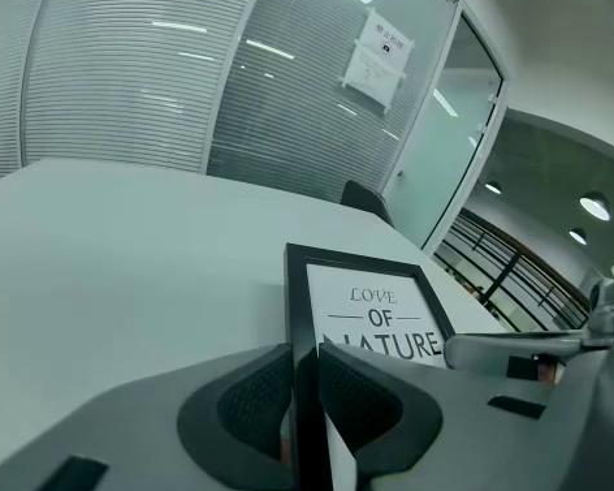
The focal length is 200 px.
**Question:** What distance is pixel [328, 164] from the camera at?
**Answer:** It's about 111.2 centimetres away.

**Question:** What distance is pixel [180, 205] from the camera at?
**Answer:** It's about 27.4 centimetres away.

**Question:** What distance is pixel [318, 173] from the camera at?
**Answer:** It's about 112.5 centimetres away.

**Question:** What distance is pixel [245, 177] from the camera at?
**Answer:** It's about 99.3 centimetres away.

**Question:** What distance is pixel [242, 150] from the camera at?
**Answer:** It's about 91.0 centimetres away.

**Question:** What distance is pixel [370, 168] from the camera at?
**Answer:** It's about 122.2 centimetres away.

